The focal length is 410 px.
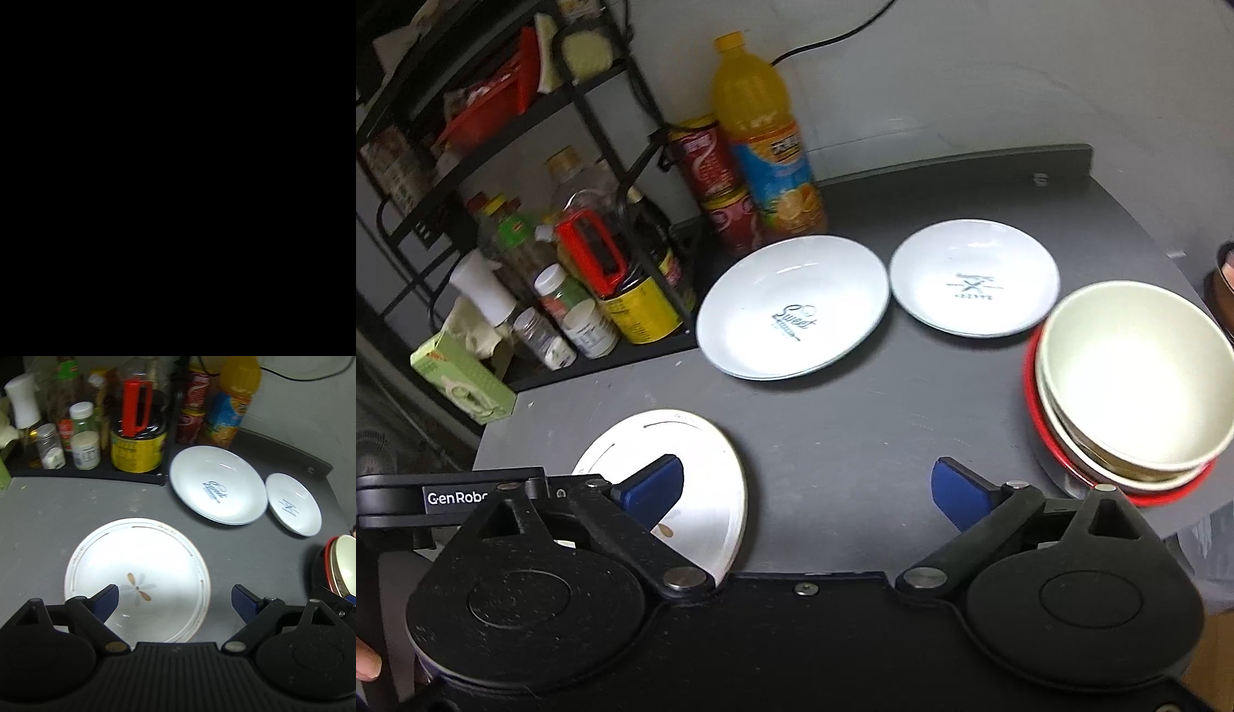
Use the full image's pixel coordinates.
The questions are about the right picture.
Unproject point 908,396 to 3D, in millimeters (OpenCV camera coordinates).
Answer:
(84, 24, 340)

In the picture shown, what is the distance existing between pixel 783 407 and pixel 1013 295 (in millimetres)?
251

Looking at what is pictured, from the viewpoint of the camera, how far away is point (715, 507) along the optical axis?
0.314 m

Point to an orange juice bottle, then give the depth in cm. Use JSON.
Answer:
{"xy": [766, 142], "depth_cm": 37.6}

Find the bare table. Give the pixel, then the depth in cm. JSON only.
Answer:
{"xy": [838, 427], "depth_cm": 34.0}

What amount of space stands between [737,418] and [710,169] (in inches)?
11.25

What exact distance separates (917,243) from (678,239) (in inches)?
11.30

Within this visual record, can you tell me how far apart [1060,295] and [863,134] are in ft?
1.015

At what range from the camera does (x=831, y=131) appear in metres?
0.453

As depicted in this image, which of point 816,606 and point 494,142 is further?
point 494,142

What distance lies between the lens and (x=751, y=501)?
1.047 ft

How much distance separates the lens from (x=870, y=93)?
1.351 ft

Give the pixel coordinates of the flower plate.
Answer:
(692,465)

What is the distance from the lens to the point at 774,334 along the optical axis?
0.418 metres

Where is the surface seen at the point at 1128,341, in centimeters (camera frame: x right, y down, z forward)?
(24.1, -1.9, 23.9)

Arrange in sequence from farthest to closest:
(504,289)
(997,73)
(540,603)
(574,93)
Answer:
(504,289)
(997,73)
(574,93)
(540,603)

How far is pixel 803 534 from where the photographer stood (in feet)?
0.961

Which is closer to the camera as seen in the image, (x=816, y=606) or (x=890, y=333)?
(x=816, y=606)

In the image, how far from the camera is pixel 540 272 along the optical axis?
41.8cm

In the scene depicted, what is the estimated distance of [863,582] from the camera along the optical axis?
0.189 feet
